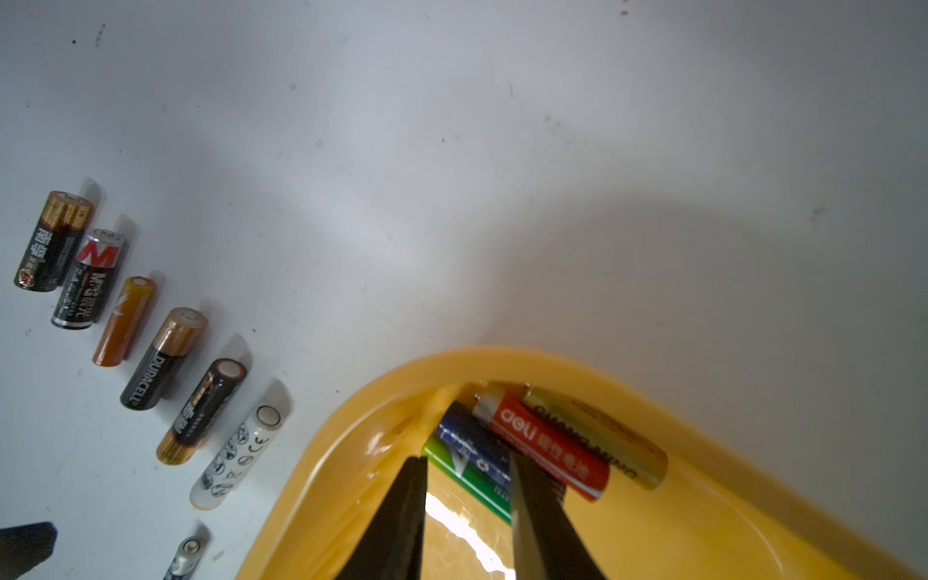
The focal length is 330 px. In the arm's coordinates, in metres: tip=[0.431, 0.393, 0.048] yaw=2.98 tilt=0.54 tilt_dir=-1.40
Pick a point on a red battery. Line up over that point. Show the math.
Red battery: pixel (536, 438)
Going straight down, the gripper lands at: (473, 450)
Error right in the image ~ 0.021 m
Error up in the image ~ 0.006 m
Image right, in the arm's axes = (cos(yaw), sin(yaw)) = (cos(2.98), sin(2.98)) = (-0.987, 0.161)
Image up, in the arm's axes = (-sin(yaw), cos(yaw)) = (-0.161, -0.987)
Move = error right * image right + error up * image up = 0.021 * (-0.987, 0.161) + 0.006 * (-0.161, -0.987) = (-0.022, -0.003) m
Goal = tip + move = (0.431, 0.393) + (-0.022, -0.003) = (0.409, 0.390) m
Distance to move = sqrt((-0.022)**2 + (-0.003)**2) = 0.022 m
Already lined up (within 0.02 m)? 0.022 >= 0.02, so no
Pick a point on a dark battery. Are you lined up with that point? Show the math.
Dark battery: pixel (92, 272)
Going straight down, the gripper lands at: (473, 450)
Error right in the image ~ -0.181 m
Error up in the image ~ 0.060 m
Image right, in the arm's axes = (cos(yaw), sin(yaw)) = (cos(2.98), sin(2.98)) = (-0.987, 0.161)
Image up, in the arm's axes = (-sin(yaw), cos(yaw)) = (-0.161, -0.987)
Move = error right * image right + error up * image up = -0.181 * (-0.987, 0.161) + 0.060 * (-0.161, -0.987) = (0.169, -0.088) m
Goal = tip + move = (0.431, 0.393) + (0.169, -0.088) = (0.600, 0.305) m
Distance to move = sqrt(0.169**2 + (-0.088)**2) = 0.191 m
Lined up (within 0.02 m)? 0.191 >= 0.02, so no
